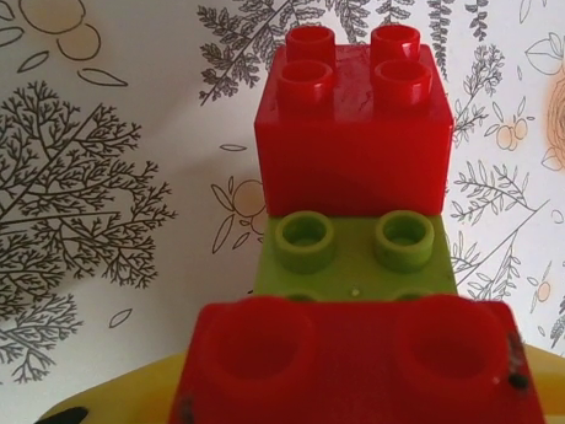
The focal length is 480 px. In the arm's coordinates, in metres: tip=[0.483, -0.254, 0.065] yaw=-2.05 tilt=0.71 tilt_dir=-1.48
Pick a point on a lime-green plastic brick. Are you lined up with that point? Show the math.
Lime-green plastic brick: pixel (392, 256)
Where the gripper would land, going straight down: (259, 292)
Offset right in the image: about -0.004 m
Offset up in the image: about 0.023 m
Image right, in the arm's axes = (cos(yaw), sin(yaw)) = (cos(-2.05), sin(-2.05)) = (-0.461, -0.887)
Image up, in the arm's axes = (-sin(yaw), cos(yaw)) = (0.887, -0.461)
Move = offset right * image right + offset up * image up = -0.004 * (-0.461, -0.887) + 0.023 * (0.887, -0.461) = (0.022, -0.007) m
New position = tip + move = (0.483, -0.254) + (0.022, -0.007) = (0.505, -0.261) m
Length of the move = sqrt(0.022^2 + (-0.007)^2) = 0.023 m
Lined up (within 0.02 m)? 0.023 >= 0.02, so no
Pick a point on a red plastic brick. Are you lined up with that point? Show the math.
Red plastic brick: pixel (354, 125)
Where the gripper would land, going straight down: (259, 292)
Offset right in the image: about -0.008 m (measured in the arm's xy plane; from this camera angle, the point appears right of the landing spot)
Offset up in the image: about 0.043 m
Image right, in the arm's axes = (cos(yaw), sin(yaw)) = (cos(-2.05), sin(-2.05)) = (-0.461, -0.887)
Image up, in the arm's axes = (-sin(yaw), cos(yaw)) = (0.887, -0.461)
Move = offset right * image right + offset up * image up = -0.008 * (-0.461, -0.887) + 0.043 * (0.887, -0.461) = (0.042, -0.013) m
New position = tip + move = (0.483, -0.254) + (0.042, -0.013) = (0.525, -0.267) m
Length of the move = sqrt(0.042^2 + (-0.013)^2) = 0.044 m
Lined up (within 0.02 m)? 0.044 >= 0.02, so no
